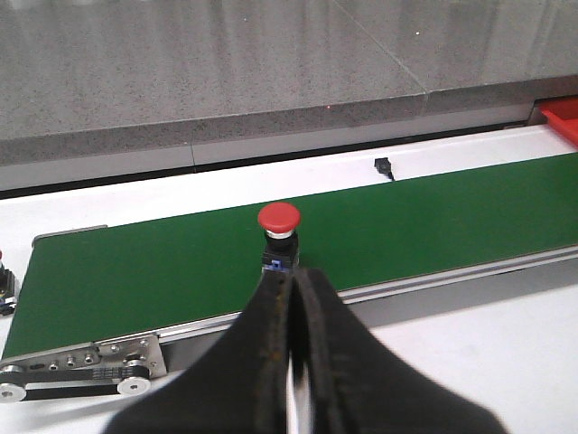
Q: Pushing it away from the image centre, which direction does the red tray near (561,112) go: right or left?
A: right
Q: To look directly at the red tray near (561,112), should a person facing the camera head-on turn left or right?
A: left
